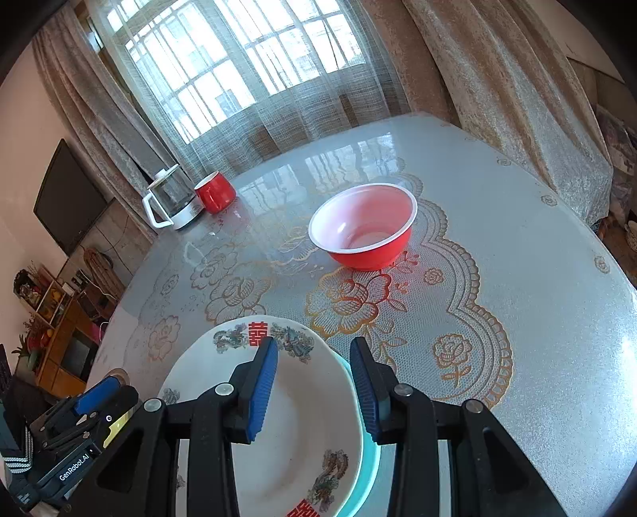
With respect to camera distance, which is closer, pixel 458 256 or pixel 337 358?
pixel 337 358

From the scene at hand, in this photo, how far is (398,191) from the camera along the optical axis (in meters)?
0.245

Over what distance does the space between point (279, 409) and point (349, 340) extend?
0.287 feet

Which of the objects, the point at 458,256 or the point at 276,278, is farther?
the point at 276,278

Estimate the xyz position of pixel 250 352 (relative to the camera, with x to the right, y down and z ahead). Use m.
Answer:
(-0.054, 0.065, 0.199)

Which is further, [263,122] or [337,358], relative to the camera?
[263,122]

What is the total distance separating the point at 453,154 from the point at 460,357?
0.369 meters

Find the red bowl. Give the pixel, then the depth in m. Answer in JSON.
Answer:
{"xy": [364, 226], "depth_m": 0.289}

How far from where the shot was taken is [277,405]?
0.174 m

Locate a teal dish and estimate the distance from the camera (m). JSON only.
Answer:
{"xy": [368, 469], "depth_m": 0.125}

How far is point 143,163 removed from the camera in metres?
0.817

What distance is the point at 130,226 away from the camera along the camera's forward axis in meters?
1.250

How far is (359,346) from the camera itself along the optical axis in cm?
10.8

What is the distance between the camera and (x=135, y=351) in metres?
0.349

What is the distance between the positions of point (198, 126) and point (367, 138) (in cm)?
92.8

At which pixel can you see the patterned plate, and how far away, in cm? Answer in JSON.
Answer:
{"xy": [287, 429], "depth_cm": 15.8}

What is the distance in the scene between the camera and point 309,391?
159 mm

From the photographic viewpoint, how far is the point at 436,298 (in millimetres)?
205

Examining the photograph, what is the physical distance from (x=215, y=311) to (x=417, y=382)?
0.271 m

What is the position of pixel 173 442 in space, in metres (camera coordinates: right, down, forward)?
(-0.048, 0.057, 0.060)

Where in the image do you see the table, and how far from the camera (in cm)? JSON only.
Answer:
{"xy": [517, 298], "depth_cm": 16.4}
